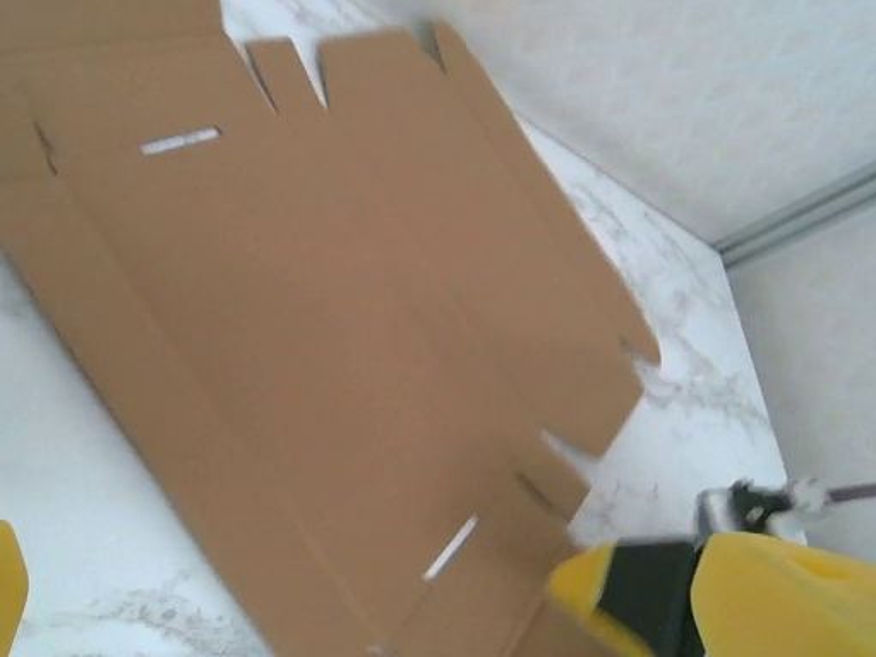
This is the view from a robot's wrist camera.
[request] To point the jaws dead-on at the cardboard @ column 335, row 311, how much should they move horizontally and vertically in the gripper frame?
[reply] Left: 1.7 cm, down: 10.1 cm.
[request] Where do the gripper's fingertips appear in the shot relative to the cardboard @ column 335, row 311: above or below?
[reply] Below.
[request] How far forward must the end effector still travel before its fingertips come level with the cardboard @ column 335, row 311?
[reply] About 28.6 cm.
